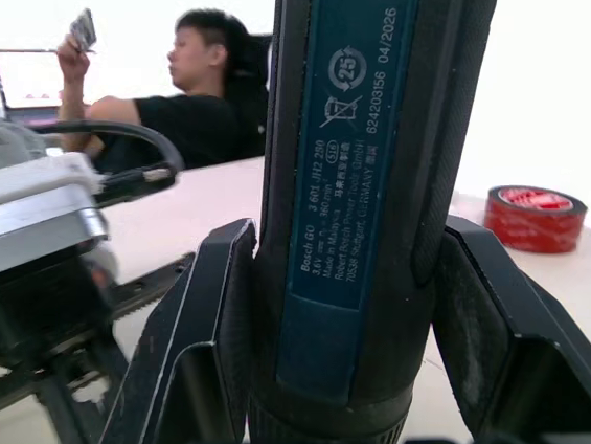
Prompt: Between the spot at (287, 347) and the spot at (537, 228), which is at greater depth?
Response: spot at (537, 228)

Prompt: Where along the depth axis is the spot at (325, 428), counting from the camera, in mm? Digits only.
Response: 85

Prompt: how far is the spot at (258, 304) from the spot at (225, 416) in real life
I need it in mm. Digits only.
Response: 23

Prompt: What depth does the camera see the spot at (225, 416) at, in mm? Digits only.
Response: 64

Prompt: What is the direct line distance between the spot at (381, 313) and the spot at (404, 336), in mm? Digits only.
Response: 8

